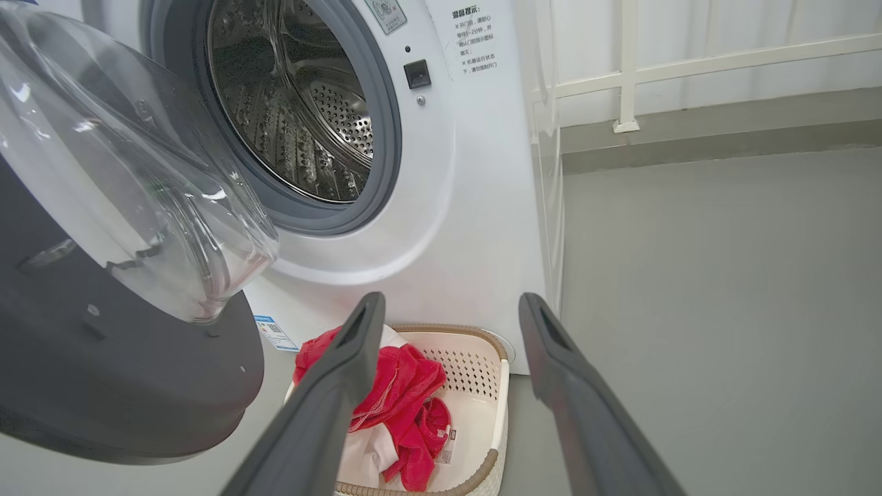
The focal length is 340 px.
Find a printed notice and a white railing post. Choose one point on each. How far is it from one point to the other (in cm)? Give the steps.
Printed notice: at (473, 21), depth ~ 25.6 cm
White railing post: at (626, 125), depth ~ 99.1 cm
Difference in the image plane ~ 56.1 cm
Depth difference = 99.1 - 25.6 = 73.5 cm
Total distance = sqrt(difference in the image plane**2 + depth difference**2) = sqrt(56.1**2 + 73.5**2) = 92.5 cm
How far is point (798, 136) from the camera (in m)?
0.83
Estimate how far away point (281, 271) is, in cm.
53.2
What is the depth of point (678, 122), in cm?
99.3
